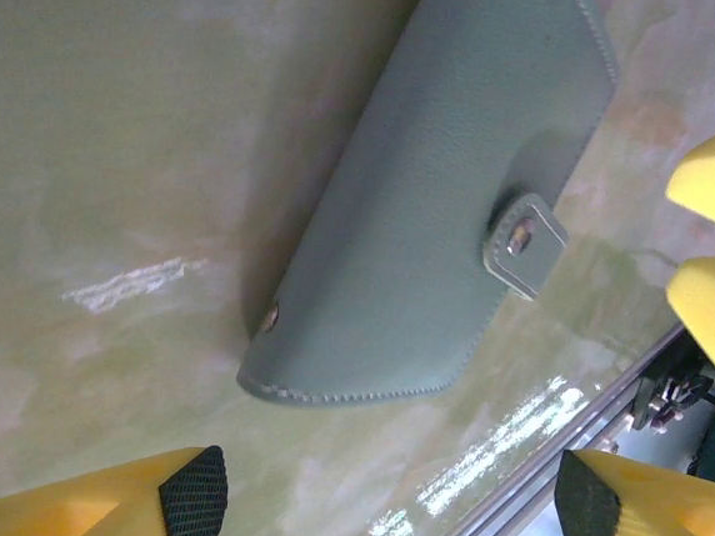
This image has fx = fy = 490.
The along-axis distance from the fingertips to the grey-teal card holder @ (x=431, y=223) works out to 1.1 inches.
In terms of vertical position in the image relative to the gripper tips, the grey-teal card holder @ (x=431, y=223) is further up.
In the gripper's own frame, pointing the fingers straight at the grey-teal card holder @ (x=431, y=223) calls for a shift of 0.3 inches to the right and 1.3 inches up.
